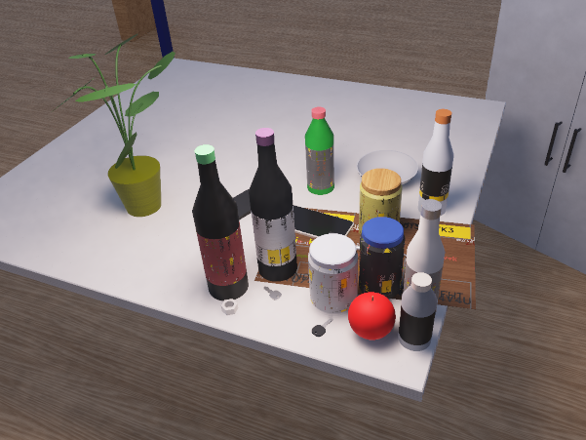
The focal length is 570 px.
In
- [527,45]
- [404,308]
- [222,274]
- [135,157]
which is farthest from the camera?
[527,45]

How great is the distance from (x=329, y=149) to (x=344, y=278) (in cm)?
36.6

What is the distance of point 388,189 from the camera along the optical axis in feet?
3.468

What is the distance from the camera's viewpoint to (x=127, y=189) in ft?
3.915

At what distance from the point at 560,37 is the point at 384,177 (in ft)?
2.967

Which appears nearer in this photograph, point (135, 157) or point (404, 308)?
point (404, 308)

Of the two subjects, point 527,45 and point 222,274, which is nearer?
point 222,274

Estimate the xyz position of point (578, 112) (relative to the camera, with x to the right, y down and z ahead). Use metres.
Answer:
(0.851, -0.319, 1.675)

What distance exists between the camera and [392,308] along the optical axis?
928mm

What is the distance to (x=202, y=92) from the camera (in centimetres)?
173.1

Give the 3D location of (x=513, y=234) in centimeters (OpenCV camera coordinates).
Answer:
(81.0, 5.4, 207.0)

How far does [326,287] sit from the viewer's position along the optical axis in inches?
37.77

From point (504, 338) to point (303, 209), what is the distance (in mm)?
890

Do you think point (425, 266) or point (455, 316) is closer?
point (425, 266)

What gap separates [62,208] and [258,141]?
0.615 meters

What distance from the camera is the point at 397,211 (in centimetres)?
109.9

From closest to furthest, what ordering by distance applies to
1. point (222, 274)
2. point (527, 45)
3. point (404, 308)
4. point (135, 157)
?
point (404, 308) < point (222, 274) < point (135, 157) < point (527, 45)

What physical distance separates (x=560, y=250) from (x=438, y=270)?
1.250m

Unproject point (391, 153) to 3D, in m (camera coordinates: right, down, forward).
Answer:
(0.236, -0.159, 1.352)

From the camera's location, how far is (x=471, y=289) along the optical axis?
3.380ft

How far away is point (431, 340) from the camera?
0.944 meters

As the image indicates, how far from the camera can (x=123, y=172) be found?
1.218 metres

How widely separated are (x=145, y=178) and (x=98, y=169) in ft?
0.942
